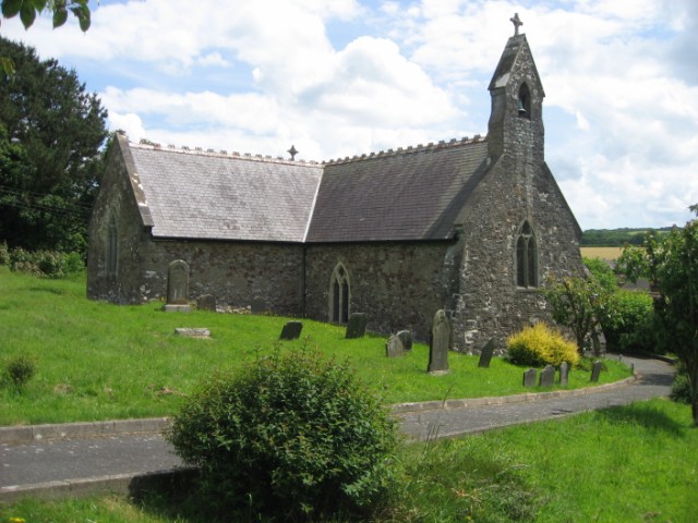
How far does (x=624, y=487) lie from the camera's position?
10516 millimetres

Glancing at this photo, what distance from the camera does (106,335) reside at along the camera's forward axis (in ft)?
55.5

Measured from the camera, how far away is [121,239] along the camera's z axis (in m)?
28.7

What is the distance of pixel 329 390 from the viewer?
302 inches

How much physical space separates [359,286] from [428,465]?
19.2 meters

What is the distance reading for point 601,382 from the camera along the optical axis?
21359 millimetres

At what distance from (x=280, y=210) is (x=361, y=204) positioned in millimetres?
3685

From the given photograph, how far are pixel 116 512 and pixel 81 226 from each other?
169ft

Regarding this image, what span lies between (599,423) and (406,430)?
4.25m

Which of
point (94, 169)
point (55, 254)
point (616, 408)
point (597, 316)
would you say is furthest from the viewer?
point (94, 169)

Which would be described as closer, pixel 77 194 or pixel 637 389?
pixel 637 389

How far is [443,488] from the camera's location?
27.5 ft

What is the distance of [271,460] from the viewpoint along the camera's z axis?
7266 mm

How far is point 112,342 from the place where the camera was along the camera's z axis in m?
15.9

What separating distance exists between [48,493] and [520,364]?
17774 millimetres

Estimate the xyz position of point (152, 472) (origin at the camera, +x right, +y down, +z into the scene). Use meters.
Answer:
(-2.12, 2.27, 7.92)

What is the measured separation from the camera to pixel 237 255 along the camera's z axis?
28.7 metres

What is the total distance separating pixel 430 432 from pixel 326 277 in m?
19.0

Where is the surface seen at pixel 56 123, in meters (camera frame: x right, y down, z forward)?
(-22.58, -10.64, 56.81)

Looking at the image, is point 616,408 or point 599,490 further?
point 616,408

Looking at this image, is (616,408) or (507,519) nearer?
(507,519)

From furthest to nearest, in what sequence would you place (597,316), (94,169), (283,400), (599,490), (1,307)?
(94,169), (597,316), (1,307), (599,490), (283,400)

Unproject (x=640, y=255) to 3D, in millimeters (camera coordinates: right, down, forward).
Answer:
(6385, -131, 16125)
